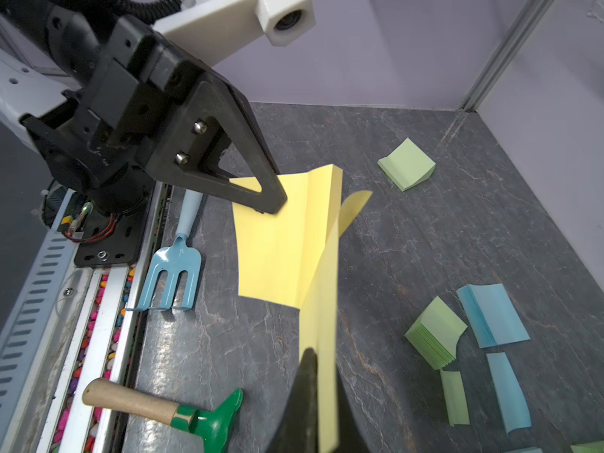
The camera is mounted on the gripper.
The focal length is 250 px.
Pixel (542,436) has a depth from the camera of 30cm.
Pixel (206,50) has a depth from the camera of 13cm.
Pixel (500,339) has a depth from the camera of 34cm.
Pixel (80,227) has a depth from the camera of 35cm.
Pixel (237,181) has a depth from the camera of 16cm.
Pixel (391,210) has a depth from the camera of 44cm.
